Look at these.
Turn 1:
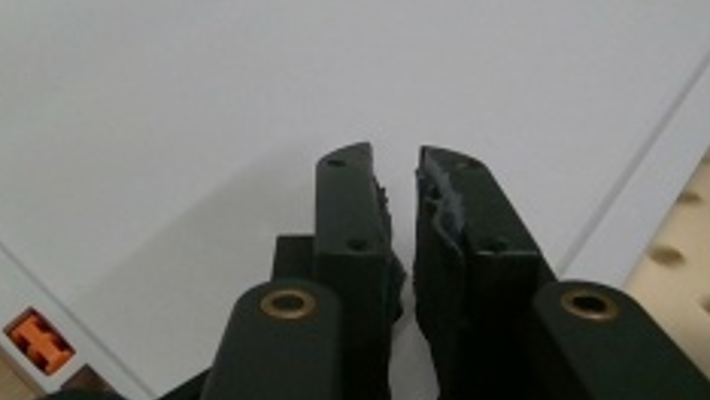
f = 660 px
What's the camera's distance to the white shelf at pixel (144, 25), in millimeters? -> The white shelf at pixel (144, 25) sits about 127 mm away.
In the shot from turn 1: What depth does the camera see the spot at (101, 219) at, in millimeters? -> Roughly 105 mm.
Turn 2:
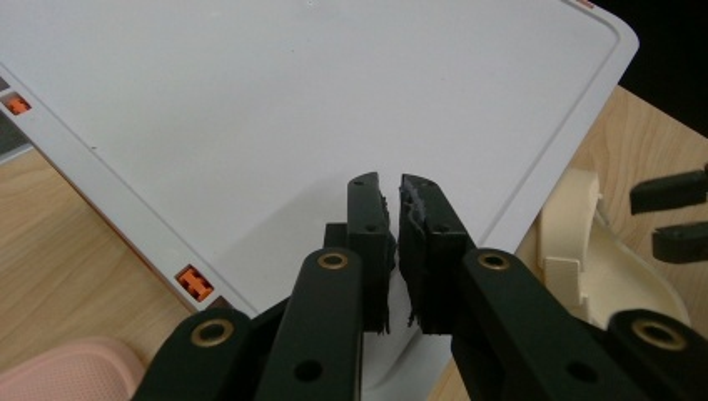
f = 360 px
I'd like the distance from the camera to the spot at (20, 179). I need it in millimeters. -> Somewhere near 277 mm.
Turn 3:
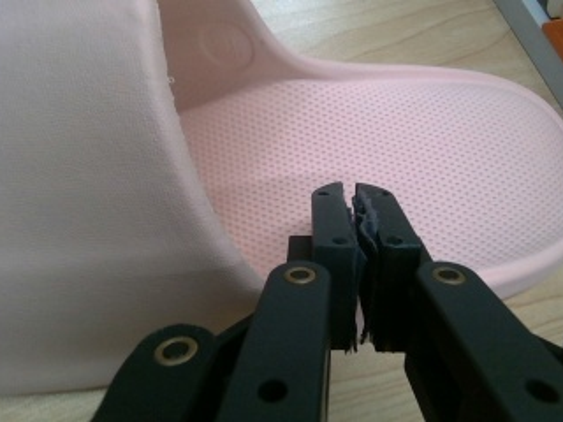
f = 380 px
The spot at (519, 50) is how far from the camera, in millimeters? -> Estimated at 185 mm.
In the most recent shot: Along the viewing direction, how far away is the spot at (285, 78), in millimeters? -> The depth is 129 mm.
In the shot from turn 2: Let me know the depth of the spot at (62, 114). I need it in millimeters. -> Looks like 115 mm.
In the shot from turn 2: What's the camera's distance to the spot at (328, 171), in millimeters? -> That's 121 mm.
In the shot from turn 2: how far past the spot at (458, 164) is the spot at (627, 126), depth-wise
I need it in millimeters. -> It's 294 mm farther away.
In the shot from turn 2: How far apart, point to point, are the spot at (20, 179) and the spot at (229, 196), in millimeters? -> Straight line: 276 mm.
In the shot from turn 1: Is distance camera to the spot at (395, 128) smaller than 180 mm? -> Yep.
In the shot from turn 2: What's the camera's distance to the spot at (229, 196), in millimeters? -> It's roughly 110 mm from the lens.
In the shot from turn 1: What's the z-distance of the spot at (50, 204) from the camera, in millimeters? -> 105 mm from the camera.
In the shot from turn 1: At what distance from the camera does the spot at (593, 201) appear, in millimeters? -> 125 mm from the camera.
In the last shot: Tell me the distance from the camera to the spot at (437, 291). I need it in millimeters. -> Maybe 66 mm.
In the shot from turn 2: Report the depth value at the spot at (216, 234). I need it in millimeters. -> Depth: 103 mm.
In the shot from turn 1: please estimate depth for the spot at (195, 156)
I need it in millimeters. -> Somewhere near 115 mm.
